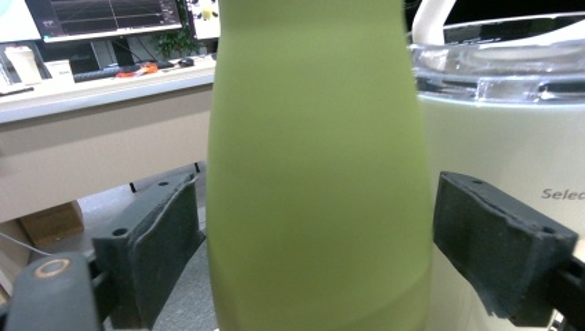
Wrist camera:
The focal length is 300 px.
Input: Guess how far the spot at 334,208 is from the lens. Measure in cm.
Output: ~6.3 cm
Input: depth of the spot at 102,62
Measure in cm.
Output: ~261.9 cm
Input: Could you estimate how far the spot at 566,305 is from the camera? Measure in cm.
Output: ~6.1 cm
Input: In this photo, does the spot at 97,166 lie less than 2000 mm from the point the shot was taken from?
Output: yes
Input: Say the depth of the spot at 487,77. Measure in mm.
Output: ~97 mm
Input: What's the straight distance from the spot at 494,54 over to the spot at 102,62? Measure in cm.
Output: ~318.5 cm
